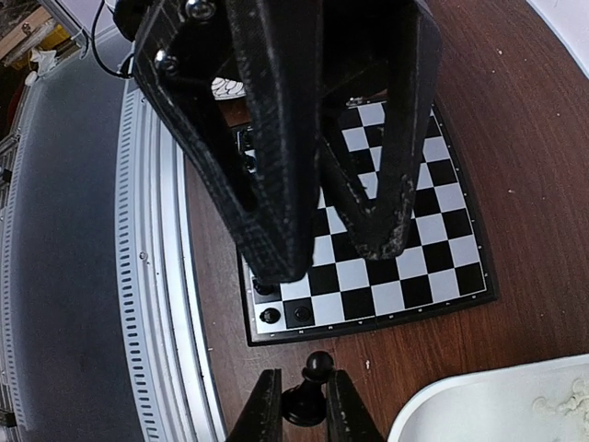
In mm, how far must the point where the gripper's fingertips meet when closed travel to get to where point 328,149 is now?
79

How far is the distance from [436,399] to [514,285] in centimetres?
15.8

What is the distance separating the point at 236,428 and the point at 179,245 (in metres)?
0.353

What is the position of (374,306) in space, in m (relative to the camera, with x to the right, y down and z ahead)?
(0.078, 0.091, 0.311)

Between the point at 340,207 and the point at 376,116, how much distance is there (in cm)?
30.9

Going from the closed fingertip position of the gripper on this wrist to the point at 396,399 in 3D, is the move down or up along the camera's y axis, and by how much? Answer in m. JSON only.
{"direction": "down", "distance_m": 0.143}

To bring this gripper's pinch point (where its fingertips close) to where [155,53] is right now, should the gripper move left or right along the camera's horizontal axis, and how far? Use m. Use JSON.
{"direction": "left", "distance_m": 0.040}

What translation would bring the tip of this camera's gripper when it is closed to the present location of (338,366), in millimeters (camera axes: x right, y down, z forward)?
(41, 107, 222)

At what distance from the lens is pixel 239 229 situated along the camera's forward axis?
6.9cm

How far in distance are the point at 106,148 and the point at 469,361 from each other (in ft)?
2.018

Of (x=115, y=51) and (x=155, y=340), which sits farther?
(x=115, y=51)

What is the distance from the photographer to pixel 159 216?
40.2cm

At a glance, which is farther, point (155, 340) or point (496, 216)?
point (155, 340)

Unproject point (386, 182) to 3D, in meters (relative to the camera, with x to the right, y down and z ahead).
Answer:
(0.025, -0.010, 0.086)

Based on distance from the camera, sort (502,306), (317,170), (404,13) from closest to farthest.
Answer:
(317,170) < (404,13) < (502,306)

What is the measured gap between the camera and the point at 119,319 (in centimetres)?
36.9

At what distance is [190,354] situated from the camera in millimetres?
344

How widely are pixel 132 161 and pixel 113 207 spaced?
0.253 ft

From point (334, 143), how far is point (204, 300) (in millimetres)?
309

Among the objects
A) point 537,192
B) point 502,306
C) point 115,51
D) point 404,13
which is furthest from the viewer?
point 115,51

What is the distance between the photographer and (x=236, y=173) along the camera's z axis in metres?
0.073

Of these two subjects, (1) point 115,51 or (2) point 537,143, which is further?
(1) point 115,51

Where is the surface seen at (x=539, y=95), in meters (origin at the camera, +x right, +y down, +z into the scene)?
(0.370, -0.190, 0.355)

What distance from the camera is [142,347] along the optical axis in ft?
1.157

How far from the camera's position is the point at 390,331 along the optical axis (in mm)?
315

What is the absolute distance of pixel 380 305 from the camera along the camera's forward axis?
30.9cm

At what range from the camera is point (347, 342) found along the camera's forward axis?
0.320 meters
